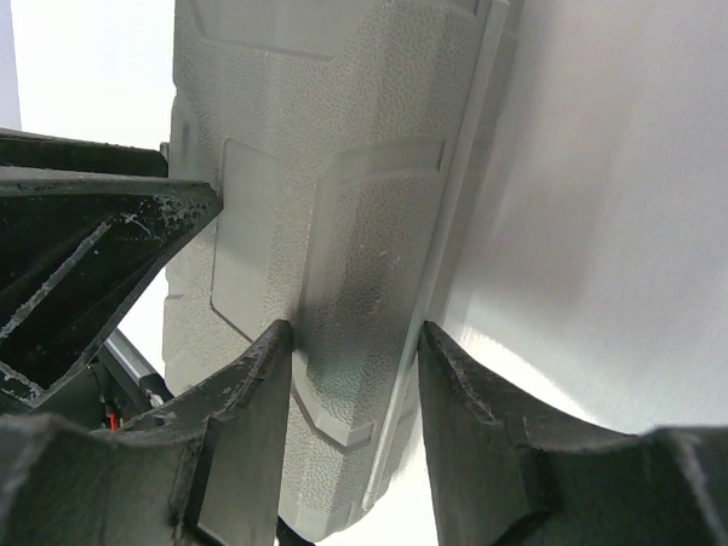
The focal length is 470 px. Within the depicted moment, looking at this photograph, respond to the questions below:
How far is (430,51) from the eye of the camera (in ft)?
0.35

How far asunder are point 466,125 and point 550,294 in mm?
55

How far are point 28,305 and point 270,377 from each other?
0.08 meters

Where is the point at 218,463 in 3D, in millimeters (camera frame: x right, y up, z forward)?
(-19, -24, 60)

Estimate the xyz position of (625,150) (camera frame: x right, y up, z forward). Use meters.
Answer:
(0.066, 0.031, 0.119)

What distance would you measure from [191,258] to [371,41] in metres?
0.11

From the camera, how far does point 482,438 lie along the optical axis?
0.07 metres

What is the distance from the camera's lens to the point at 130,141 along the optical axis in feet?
1.05

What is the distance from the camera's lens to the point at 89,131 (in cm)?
36.9

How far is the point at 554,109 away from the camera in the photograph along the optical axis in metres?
0.13

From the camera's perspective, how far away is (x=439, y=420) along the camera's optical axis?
0.339 ft

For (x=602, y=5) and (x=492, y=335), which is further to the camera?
(x=492, y=335)

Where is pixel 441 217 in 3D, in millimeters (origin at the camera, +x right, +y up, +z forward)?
(21, 15, 130)

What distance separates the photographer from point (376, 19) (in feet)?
0.36

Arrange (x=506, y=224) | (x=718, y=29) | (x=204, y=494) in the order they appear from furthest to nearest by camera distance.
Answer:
(x=506, y=224)
(x=718, y=29)
(x=204, y=494)

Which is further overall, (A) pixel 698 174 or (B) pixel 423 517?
(B) pixel 423 517

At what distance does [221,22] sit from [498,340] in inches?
5.28

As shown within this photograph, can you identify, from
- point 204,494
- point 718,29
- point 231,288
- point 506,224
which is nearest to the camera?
point 204,494

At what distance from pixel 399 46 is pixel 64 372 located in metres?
0.12

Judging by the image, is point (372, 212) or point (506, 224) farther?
point (506, 224)

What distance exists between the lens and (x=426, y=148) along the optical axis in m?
0.12

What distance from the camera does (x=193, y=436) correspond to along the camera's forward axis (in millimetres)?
63

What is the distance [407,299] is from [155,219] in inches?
3.25
